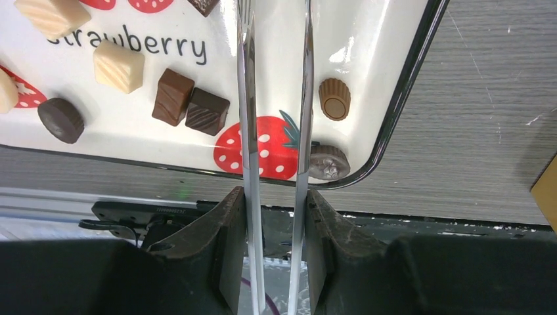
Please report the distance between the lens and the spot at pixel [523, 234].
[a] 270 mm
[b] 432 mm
a
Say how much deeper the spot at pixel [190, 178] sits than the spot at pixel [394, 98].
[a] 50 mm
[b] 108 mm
b
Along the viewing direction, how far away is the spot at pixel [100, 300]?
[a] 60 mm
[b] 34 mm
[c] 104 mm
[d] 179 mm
b
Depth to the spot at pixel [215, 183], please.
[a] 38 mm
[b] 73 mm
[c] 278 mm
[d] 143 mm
c
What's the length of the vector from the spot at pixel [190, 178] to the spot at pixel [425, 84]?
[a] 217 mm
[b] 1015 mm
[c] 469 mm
a
